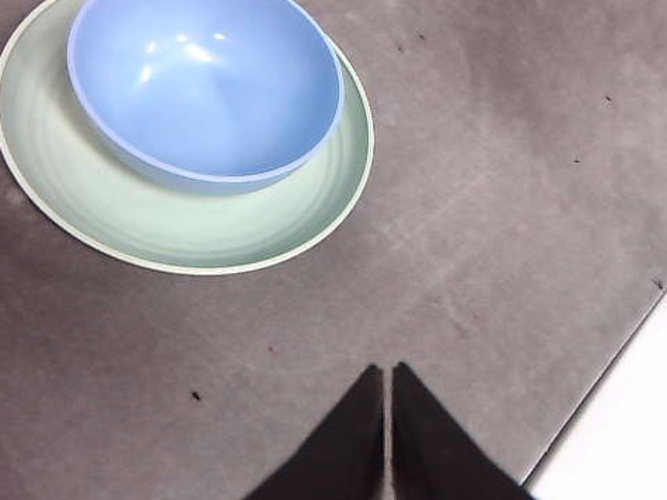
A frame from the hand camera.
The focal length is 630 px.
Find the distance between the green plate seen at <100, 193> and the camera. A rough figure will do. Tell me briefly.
It's about 339mm away.
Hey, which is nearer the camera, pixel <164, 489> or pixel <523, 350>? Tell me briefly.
Should be pixel <164, 489>.
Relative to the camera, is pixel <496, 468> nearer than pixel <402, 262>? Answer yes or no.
Yes.
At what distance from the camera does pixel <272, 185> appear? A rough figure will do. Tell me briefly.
It's about 374mm away.
